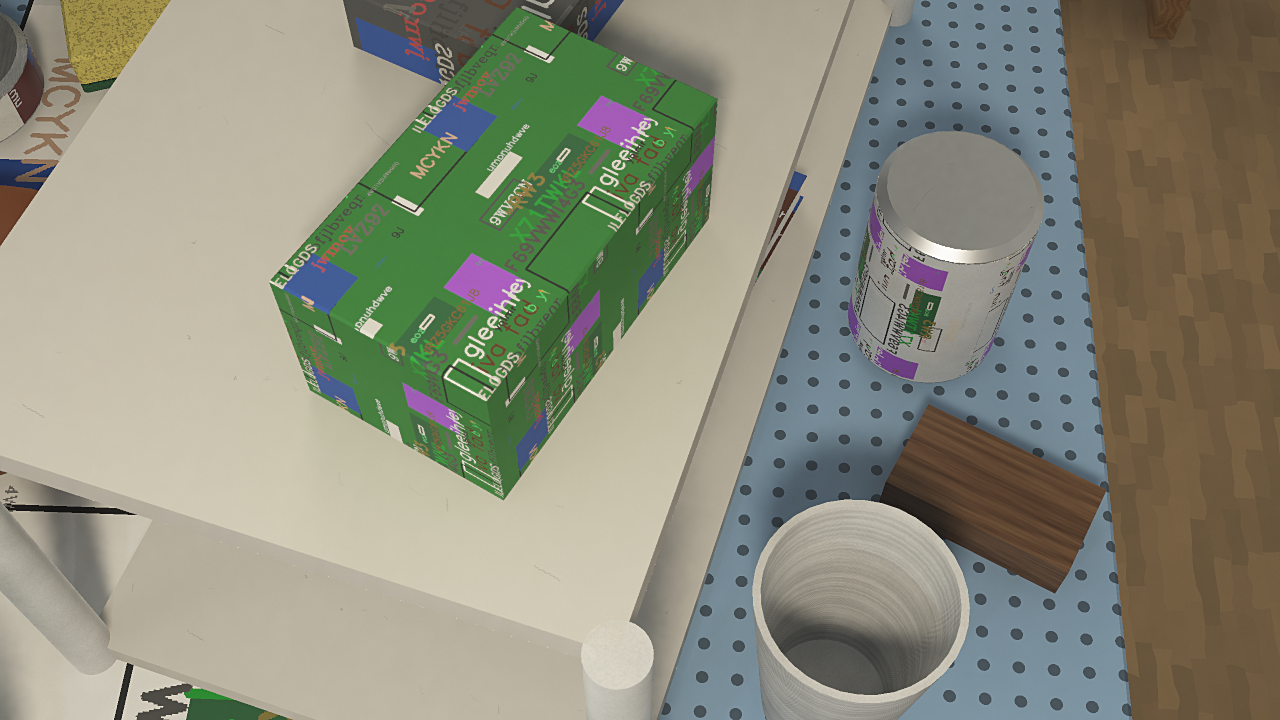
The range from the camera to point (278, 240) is 49.4 centimeters.
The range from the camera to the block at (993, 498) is 65.6 centimeters.
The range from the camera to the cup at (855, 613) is 61.7 centimeters.
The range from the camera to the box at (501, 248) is 41.6 centimeters.
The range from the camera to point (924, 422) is 67.6 centimeters.
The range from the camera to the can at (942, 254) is 62.3 centimeters.
